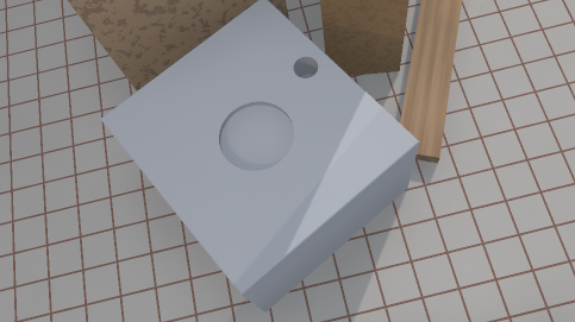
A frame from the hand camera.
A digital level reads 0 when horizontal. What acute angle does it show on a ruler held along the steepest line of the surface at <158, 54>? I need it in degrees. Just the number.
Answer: 90
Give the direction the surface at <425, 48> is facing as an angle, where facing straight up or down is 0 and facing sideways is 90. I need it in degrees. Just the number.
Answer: 0
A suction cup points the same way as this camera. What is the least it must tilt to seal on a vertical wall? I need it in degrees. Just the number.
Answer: 67
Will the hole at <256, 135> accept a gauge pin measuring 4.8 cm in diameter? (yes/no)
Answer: no
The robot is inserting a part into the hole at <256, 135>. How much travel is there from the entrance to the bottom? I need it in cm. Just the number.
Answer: 0.3
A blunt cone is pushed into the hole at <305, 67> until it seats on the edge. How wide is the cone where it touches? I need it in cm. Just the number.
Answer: 1.2
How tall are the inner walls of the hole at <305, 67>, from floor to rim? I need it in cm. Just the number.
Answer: 1.5
